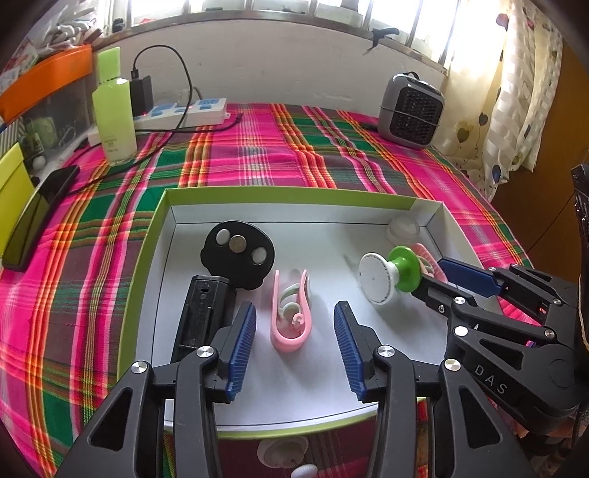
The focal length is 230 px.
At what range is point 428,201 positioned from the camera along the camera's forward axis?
18.4 cm

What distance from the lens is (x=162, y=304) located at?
0.122 metres

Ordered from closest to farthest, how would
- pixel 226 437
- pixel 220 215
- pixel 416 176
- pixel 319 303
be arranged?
pixel 226 437, pixel 319 303, pixel 220 215, pixel 416 176

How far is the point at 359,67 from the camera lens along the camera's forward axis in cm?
43.4

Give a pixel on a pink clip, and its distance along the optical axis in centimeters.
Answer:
(291,316), 12.0 centimeters

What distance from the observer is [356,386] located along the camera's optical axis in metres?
0.069

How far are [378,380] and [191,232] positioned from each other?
6.11 inches

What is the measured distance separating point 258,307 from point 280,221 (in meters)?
0.072

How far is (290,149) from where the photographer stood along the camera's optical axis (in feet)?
0.886

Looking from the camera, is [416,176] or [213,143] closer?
[213,143]

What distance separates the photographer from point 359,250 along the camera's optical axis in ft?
0.576

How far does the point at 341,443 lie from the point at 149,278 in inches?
5.73

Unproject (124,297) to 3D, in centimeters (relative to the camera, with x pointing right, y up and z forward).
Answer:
(-11.6, -3.8, 12.0)

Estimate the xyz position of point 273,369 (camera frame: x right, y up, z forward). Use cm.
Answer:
(-1.1, -7.1, 11.1)

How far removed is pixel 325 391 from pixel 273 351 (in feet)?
0.124

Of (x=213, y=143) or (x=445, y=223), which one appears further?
(x=213, y=143)

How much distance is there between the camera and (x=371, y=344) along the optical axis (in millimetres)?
80

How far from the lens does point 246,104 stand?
385 millimetres
